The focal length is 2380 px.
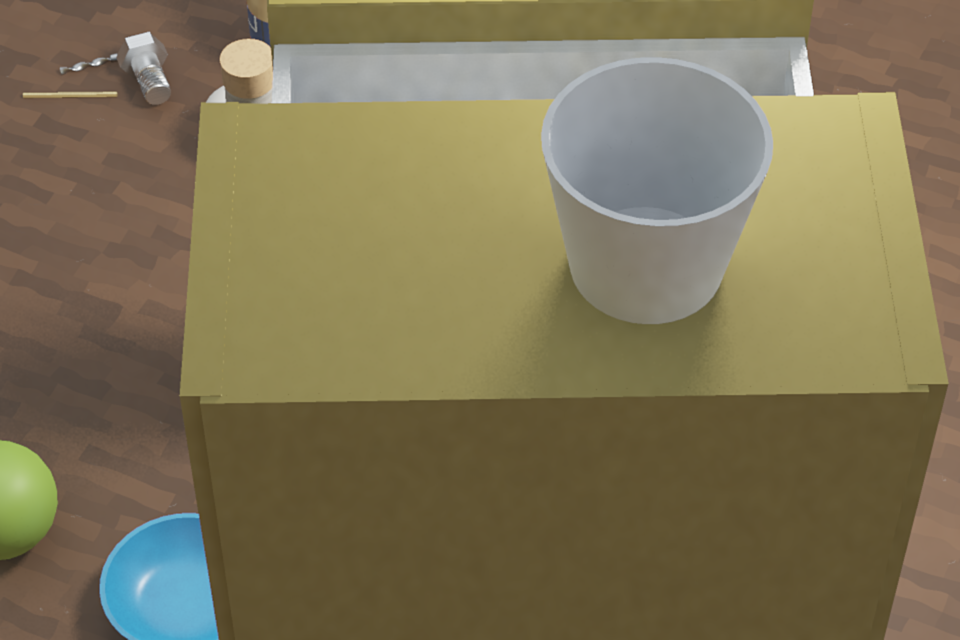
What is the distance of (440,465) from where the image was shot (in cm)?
98.7

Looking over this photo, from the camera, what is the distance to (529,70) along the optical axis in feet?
3.77

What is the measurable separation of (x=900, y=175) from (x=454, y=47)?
0.23m

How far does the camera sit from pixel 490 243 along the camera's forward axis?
39.54 inches

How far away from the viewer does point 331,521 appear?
101.7 centimetres

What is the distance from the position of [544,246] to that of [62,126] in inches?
31.07

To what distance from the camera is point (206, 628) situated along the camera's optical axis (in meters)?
1.44

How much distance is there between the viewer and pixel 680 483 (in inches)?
39.41

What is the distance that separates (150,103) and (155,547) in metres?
0.39

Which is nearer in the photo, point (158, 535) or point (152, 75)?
point (158, 535)

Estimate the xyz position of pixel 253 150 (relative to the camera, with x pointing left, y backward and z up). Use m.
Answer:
(0.099, -1.038, 0.074)

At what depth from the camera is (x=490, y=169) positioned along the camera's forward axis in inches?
40.60

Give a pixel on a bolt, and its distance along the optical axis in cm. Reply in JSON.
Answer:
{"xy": [146, 66], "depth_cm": 171.6}

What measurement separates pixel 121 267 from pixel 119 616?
0.29m

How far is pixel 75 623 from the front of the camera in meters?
1.45

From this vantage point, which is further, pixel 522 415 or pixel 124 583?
pixel 124 583

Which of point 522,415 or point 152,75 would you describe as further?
point 152,75

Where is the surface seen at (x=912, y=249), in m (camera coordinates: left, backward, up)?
(-0.182, -1.002, 0.030)
